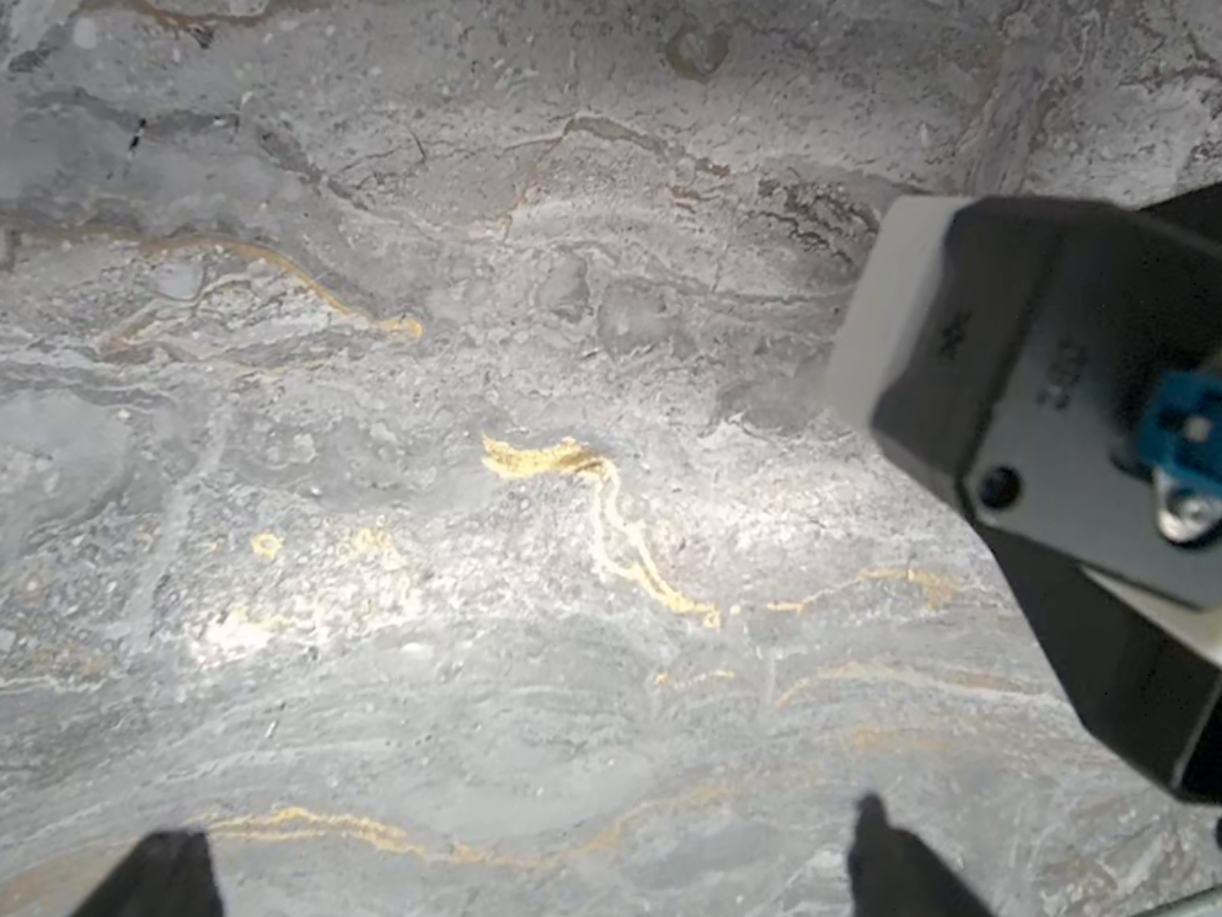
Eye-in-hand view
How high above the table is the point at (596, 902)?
0.0 in
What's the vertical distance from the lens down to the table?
8.1 in
